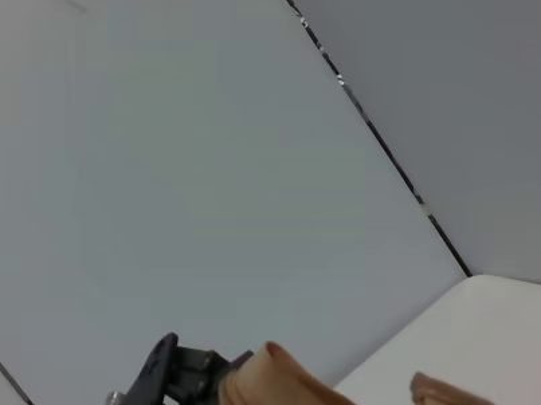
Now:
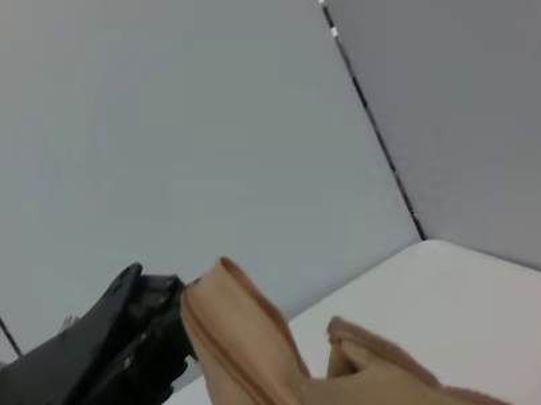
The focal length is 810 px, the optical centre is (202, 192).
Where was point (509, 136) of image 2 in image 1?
out of view
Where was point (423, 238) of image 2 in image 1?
[468, 273]
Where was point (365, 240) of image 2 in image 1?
[412, 280]
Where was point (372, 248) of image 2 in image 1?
[421, 288]
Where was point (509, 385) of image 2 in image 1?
out of view
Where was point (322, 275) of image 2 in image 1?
[373, 323]
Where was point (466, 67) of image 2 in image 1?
[486, 91]
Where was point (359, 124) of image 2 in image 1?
[385, 162]
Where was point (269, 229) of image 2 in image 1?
[310, 283]
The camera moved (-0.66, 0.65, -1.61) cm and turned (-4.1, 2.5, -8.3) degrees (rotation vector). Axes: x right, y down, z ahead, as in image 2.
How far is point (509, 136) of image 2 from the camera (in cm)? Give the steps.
In image 1: out of view, so can't triangulate
Depth by eye ≈ 59.4 cm
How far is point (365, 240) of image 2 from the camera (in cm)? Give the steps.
In image 1: (412, 280)
Lens distortion: small
Without the rotation = (412, 280) rotated by (4.1, -2.5, 8.3) degrees = (363, 248)
Disparity in y = 248 - 240 = 8 px, too small to triangulate
Depth by eye ≈ 80.9 cm
